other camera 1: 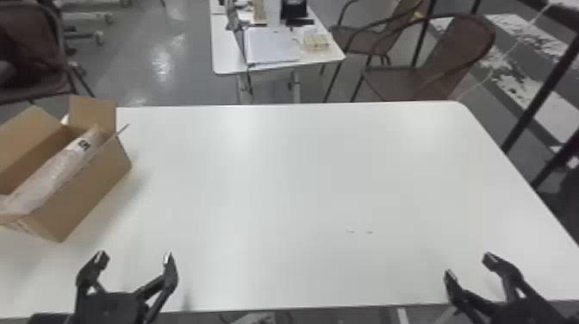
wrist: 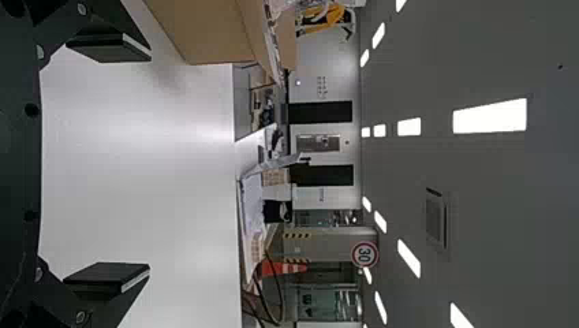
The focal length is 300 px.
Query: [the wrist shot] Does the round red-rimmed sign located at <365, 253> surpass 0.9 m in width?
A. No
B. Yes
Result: A.
